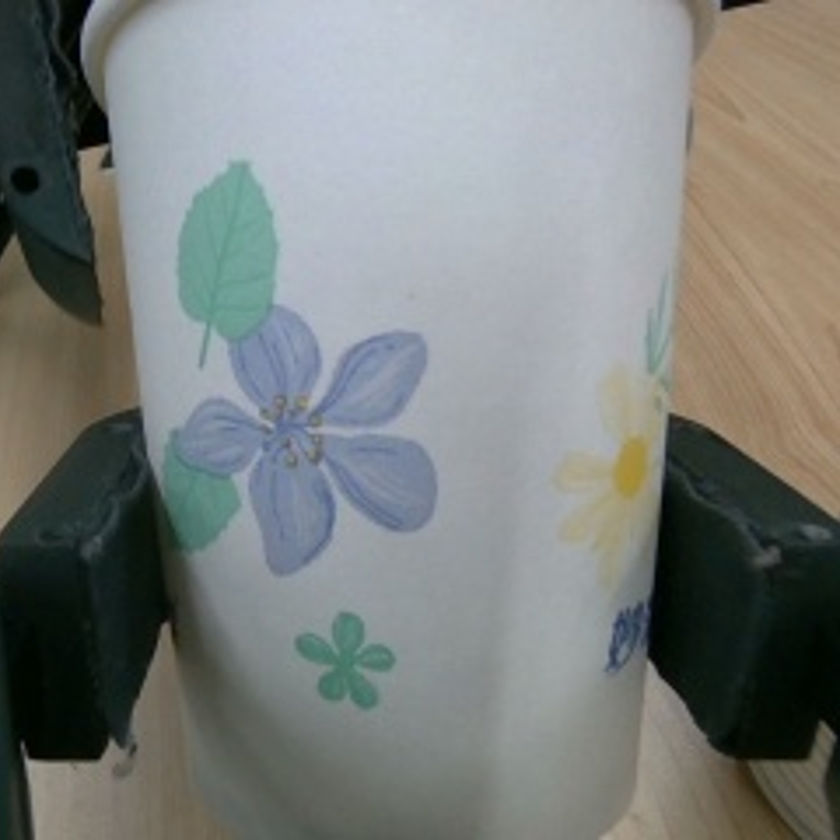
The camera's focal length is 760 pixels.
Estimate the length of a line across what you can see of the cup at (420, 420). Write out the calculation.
Actual size ≈ 5.0 cm
Edges: (145, 420), (666, 420)
Size in the image = 666 − 145 = 521 px
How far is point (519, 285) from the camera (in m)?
0.060
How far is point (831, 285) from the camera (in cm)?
30.3
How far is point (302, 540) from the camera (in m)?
0.067
